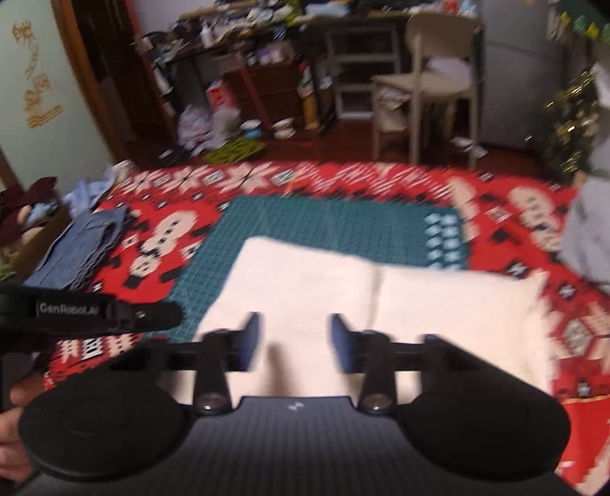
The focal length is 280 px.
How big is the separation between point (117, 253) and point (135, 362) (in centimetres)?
37.4

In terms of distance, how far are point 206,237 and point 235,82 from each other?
1.804 metres

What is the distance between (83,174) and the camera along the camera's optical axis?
4.576ft

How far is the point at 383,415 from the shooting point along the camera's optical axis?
52 millimetres

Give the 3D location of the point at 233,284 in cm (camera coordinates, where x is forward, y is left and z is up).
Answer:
(24.6, 5.5, -3.1)

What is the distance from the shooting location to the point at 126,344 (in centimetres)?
25.7

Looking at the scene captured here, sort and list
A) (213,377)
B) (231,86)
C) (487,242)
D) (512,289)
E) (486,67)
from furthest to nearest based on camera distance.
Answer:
(231,86)
(486,67)
(487,242)
(512,289)
(213,377)

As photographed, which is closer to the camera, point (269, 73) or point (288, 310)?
point (288, 310)

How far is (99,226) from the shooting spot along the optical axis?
375mm

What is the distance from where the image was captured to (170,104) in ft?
6.112

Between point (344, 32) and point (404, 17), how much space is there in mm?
506

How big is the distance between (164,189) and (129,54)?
7.576 feet

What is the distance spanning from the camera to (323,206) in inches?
13.77

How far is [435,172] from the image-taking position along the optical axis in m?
0.366

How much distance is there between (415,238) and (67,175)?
73.89 inches

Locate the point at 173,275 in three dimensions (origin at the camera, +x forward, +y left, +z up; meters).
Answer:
(0.318, 0.145, -0.030)

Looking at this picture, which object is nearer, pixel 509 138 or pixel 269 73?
pixel 509 138

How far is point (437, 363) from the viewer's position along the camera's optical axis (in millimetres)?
75

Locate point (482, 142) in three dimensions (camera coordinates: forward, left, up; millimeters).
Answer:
(1304, -1104, 631)

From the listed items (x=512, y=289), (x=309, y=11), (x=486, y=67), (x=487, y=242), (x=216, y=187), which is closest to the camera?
(x=512, y=289)

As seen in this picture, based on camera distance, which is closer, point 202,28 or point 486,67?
point 486,67

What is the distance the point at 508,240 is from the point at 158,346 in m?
0.335

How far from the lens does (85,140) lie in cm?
135.2
